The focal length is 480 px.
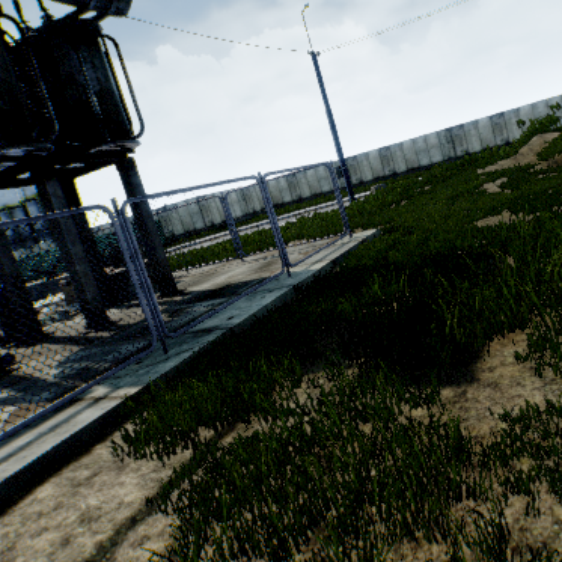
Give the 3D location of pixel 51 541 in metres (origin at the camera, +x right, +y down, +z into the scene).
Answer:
(-1.54, 1.78, 3.66)

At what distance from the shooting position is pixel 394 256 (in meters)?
8.39

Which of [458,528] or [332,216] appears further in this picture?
[332,216]

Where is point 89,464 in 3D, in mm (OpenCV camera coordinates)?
(-1678, 1638, 4697)

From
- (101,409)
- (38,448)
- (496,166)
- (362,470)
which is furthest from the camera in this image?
(496,166)

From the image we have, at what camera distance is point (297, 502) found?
9.31 ft

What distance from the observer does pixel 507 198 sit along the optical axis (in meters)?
10.8

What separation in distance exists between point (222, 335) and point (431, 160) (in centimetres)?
4242

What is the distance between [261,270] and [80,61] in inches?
241

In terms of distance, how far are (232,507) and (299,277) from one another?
6819 millimetres

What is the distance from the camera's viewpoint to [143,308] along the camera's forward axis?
22.3 feet

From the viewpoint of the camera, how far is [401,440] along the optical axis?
121 inches

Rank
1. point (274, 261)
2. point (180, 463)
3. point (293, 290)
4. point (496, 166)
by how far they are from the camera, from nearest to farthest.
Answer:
point (180, 463) → point (293, 290) → point (274, 261) → point (496, 166)

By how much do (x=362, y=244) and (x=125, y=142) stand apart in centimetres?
604

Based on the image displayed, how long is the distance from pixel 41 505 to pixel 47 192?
736 cm

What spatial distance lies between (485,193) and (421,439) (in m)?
10.8

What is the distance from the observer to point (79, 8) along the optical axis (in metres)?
10.9

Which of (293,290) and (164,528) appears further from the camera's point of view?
(293,290)

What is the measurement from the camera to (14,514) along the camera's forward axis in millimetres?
4249

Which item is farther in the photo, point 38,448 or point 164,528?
point 38,448

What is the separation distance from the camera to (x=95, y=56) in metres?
11.5

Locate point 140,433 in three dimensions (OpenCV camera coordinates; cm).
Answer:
(-121, 135, 459)

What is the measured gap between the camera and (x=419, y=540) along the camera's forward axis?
2.46 metres
